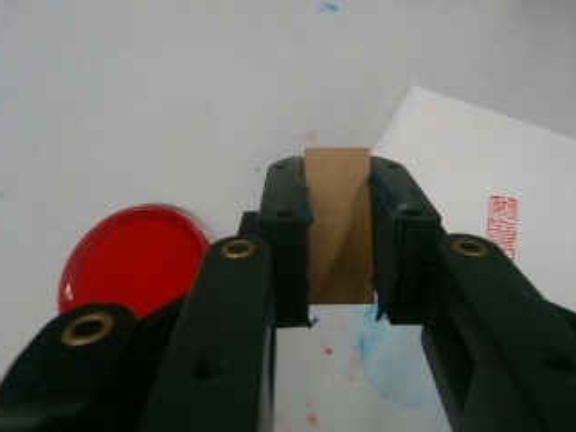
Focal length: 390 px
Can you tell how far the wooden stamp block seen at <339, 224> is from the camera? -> 10 centimeters.
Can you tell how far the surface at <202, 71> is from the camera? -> 25 centimeters.
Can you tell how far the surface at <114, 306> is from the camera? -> 7 centimeters.
